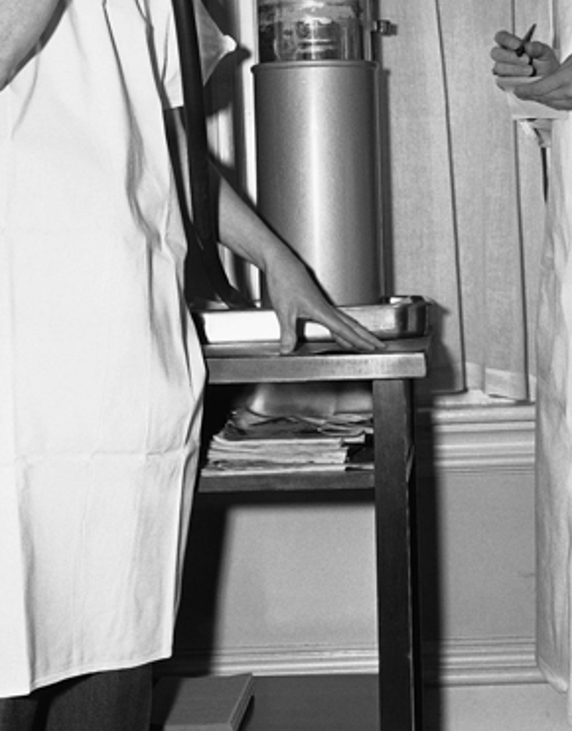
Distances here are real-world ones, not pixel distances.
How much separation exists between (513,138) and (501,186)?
9cm

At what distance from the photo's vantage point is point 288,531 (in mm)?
2813

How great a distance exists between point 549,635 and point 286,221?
0.73m

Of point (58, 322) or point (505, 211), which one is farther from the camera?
point (505, 211)

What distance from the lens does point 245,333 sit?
2.25 metres

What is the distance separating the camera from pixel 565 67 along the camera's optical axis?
2.16 metres

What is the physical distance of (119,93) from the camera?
1.91 meters

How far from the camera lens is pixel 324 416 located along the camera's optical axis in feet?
8.20

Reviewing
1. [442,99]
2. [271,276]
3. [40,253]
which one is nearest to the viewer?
[40,253]

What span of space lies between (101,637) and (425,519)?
39.4 inches

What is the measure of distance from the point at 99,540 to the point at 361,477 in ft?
1.61

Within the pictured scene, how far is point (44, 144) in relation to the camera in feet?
6.02

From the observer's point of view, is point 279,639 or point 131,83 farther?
point 279,639

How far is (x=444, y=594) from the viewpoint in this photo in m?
2.81

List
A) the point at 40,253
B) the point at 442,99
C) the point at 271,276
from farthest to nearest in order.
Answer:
the point at 442,99 > the point at 271,276 > the point at 40,253

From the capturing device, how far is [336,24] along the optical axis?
93.6 inches

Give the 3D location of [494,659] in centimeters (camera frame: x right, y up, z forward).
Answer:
(37, -52, 280)

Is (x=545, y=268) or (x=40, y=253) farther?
(x=545, y=268)

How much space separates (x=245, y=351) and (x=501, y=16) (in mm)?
890

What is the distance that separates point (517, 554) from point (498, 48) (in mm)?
964

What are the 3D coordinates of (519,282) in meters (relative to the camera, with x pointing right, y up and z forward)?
(0.41, 0.15, 2.76)

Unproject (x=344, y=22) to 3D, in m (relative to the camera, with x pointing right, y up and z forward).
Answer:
(0.09, 0.53, 2.39)

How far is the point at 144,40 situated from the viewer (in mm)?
1991
